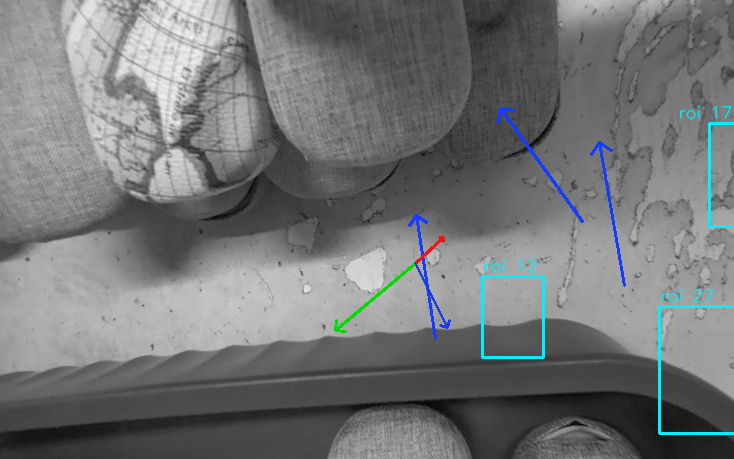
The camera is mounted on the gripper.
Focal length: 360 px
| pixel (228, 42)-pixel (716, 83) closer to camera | Pixel (228, 42) |
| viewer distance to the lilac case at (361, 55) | 91 millimeters |
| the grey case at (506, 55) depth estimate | 122 millimeters |
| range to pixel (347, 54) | 91 millimeters |
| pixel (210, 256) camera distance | 190 millimeters |
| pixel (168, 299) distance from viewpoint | 199 millimeters |
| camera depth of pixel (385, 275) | 173 millimeters |
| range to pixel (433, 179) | 162 millimeters |
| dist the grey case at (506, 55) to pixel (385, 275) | 102 millimeters |
